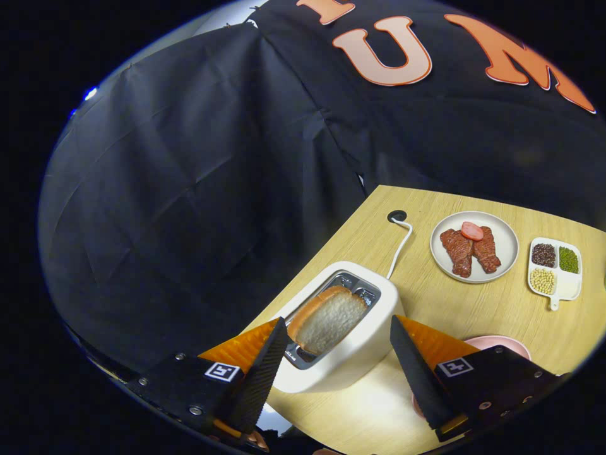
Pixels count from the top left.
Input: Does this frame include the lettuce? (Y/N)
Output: N
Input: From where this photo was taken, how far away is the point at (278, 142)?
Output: about 85.0 centimetres
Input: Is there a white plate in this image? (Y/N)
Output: Y
